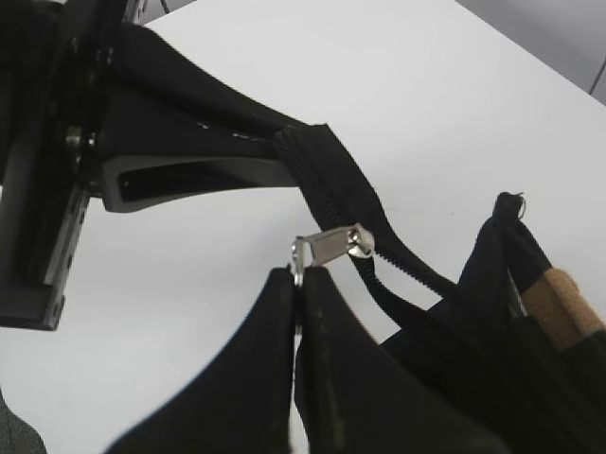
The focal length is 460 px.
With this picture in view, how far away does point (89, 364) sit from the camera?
14.81 inches

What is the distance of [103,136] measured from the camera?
0.495 feet

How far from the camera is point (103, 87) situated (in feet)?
0.51

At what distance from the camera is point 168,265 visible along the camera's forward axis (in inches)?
16.26

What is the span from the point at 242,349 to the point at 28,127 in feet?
0.33

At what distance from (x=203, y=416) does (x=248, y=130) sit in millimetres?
111

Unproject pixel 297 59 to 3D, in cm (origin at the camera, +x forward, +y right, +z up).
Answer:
(53.2, -0.8, 17.2)

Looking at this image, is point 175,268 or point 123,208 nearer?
point 123,208

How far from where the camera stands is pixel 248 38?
0.57m

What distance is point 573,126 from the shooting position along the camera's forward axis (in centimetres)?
41.9

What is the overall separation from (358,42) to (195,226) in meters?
0.28

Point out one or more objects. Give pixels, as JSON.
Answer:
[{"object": "zipper", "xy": [379, 246]}]

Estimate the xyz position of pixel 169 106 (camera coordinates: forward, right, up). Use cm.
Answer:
(15.7, -4.5, 3.5)

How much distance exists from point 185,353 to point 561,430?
0.29 metres

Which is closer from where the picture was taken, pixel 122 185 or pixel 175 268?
pixel 122 185

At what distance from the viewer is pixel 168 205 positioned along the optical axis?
17.66 inches

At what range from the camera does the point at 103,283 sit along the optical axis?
41.5 centimetres

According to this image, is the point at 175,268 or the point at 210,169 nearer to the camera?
the point at 210,169
